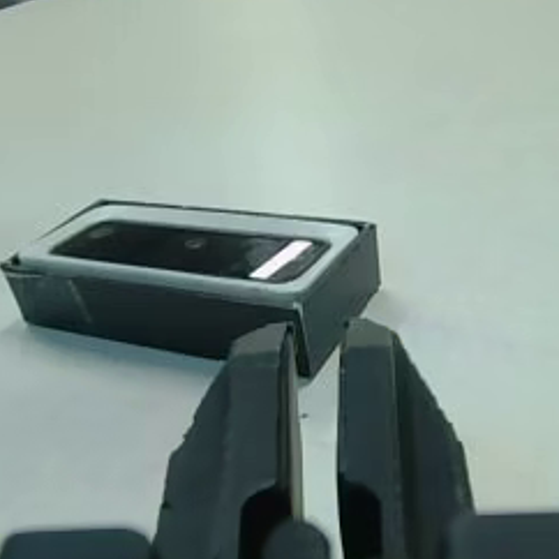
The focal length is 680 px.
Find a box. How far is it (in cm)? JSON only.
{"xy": [192, 273], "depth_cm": 19.0}
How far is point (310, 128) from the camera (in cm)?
34.3
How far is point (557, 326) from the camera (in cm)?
18.5
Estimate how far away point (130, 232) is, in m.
0.219
